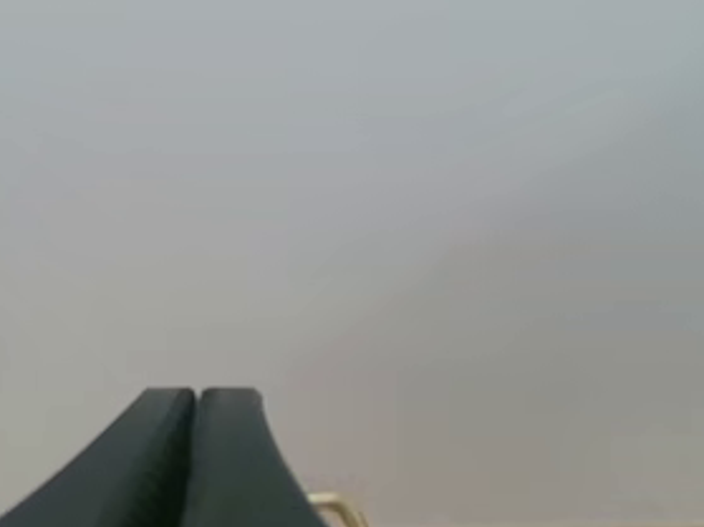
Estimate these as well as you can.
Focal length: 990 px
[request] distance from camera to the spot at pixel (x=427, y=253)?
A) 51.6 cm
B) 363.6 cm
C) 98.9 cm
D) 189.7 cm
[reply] A)
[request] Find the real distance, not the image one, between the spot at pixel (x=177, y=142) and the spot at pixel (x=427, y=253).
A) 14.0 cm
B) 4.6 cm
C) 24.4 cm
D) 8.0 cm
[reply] A)
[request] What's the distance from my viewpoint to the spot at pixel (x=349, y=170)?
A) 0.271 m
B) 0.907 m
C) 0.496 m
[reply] C)
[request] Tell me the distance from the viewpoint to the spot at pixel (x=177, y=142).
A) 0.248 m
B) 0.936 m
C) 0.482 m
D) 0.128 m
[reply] C)
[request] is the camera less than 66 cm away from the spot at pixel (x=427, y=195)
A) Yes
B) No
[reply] A)
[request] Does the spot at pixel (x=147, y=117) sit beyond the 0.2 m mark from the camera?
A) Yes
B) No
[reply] A)
